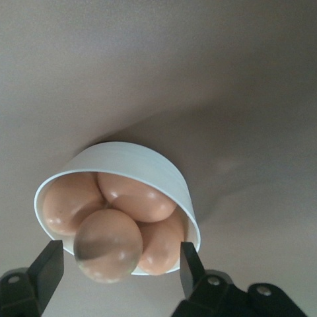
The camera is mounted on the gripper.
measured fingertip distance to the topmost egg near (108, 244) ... 23mm
